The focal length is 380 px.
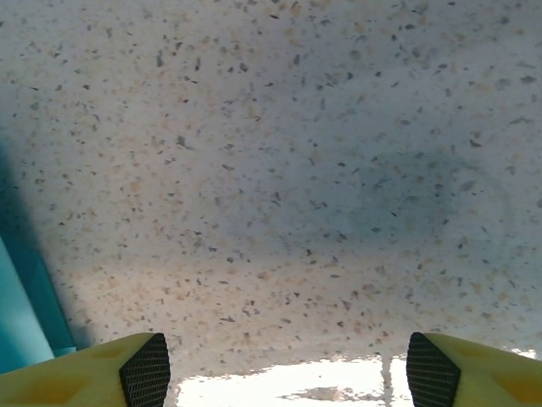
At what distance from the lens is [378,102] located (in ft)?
0.40

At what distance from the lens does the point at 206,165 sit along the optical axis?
5.55 inches

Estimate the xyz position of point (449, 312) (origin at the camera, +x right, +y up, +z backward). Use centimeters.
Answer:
(5.6, -3.5, -11.8)

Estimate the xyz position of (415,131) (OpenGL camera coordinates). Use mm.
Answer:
(45, 23, -118)

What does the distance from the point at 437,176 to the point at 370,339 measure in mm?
58

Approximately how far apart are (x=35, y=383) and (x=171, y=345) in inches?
3.35

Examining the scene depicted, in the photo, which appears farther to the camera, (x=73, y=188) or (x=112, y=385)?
(x=73, y=188)

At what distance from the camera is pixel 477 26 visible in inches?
4.37

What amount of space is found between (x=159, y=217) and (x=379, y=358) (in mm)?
95

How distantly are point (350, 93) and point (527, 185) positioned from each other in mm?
60

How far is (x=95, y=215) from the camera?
15.8 centimetres

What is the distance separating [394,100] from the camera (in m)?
0.12

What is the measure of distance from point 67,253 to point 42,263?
0.01 metres

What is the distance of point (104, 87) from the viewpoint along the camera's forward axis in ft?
0.50

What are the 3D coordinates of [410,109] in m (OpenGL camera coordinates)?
(0.044, 0.029, -0.118)

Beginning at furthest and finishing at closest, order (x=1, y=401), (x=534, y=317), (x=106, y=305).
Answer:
(x=106, y=305) → (x=534, y=317) → (x=1, y=401)

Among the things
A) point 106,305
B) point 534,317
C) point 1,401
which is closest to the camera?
point 1,401

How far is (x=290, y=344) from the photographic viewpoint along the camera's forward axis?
135mm

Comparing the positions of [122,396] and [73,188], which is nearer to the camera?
[122,396]

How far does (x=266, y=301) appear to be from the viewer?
13.7 centimetres

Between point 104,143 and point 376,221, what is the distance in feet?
0.36

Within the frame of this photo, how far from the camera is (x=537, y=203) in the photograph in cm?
10.8
